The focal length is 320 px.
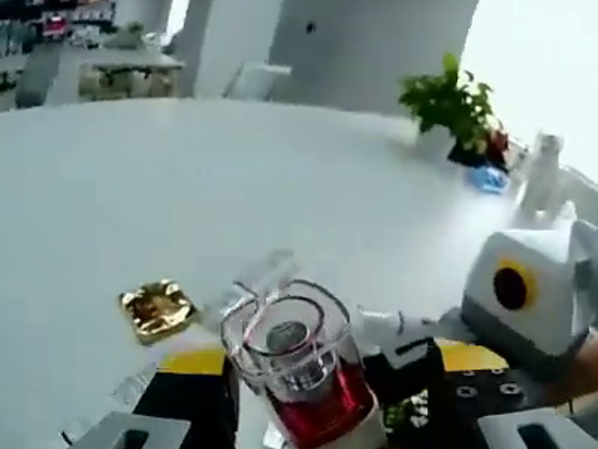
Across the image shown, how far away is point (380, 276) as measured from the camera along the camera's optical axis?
1.259ft

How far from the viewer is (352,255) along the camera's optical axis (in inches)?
16.22

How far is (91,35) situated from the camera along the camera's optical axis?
3744mm

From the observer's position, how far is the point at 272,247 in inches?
15.20

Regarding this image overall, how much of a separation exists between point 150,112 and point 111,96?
335.6 centimetres

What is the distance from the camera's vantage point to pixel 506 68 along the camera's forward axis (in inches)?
68.63

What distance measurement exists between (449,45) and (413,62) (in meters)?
0.343

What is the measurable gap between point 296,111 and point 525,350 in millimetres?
1150

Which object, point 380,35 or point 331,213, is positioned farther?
point 380,35

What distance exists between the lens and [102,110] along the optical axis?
0.712 meters

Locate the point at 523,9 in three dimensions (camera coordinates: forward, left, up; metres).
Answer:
(1.475, -1.627, 1.574)

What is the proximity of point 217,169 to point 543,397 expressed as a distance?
539 millimetres

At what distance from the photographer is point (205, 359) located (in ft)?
0.306

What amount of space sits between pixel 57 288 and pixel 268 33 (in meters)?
2.864

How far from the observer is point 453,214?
0.628 m

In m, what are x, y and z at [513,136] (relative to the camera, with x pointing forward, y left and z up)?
(1.857, -1.553, 0.628)

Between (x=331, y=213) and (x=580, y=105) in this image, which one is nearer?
(x=331, y=213)

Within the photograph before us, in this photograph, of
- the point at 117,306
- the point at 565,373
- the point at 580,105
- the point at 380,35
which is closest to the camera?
the point at 565,373

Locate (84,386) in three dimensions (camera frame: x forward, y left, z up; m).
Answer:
(0.174, 0.163, -0.122)

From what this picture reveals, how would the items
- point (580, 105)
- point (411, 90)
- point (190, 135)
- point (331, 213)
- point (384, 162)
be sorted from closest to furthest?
point (331, 213), point (190, 135), point (384, 162), point (411, 90), point (580, 105)

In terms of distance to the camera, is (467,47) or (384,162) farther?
(467,47)

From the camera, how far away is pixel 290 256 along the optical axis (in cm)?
33.5

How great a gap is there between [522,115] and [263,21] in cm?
227.0
